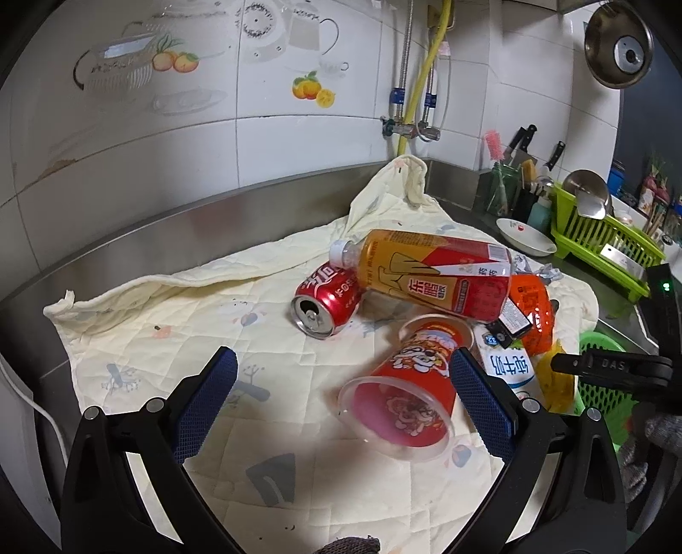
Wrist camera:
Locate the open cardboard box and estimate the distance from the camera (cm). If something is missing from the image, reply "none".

none

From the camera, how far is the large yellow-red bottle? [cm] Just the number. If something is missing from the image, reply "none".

21.2

